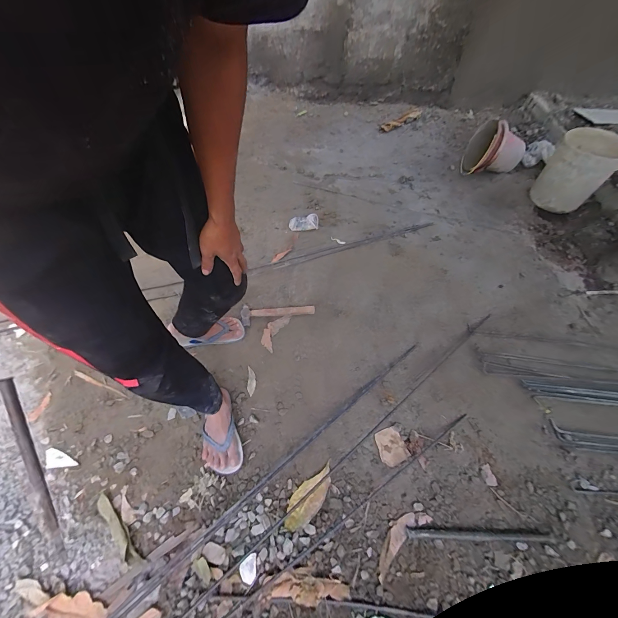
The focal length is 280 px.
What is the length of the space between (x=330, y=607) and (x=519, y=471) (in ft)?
2.217

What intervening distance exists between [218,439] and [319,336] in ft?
1.663

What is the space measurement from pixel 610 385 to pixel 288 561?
47.89 inches

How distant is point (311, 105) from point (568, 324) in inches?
90.45

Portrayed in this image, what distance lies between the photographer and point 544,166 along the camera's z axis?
5.439ft

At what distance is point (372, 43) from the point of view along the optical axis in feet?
6.636

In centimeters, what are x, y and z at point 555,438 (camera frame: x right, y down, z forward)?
(81.6, 42.9, 93.0)

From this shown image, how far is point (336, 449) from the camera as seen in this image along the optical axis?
35.43 inches

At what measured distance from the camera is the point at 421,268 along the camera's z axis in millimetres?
1339

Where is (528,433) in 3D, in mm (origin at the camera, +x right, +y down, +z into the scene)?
(733, 416, 938)

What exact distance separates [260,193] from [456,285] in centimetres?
120.2

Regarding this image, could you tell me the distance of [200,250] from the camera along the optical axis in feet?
1.796

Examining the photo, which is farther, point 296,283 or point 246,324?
point 296,283

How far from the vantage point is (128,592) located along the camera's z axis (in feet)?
2.220

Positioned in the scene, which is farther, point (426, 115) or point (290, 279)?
point (426, 115)

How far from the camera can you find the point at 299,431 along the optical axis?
0.905m

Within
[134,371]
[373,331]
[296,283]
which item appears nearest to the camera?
[134,371]

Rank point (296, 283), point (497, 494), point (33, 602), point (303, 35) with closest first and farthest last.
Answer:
point (33, 602)
point (497, 494)
point (296, 283)
point (303, 35)

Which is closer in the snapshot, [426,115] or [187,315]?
[187,315]

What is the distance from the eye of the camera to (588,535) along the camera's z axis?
78.9cm

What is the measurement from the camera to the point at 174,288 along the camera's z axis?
1.212m

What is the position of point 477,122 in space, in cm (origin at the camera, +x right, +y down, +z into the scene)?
(131.6, -146.1, 219.6)

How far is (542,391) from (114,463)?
143.5 cm
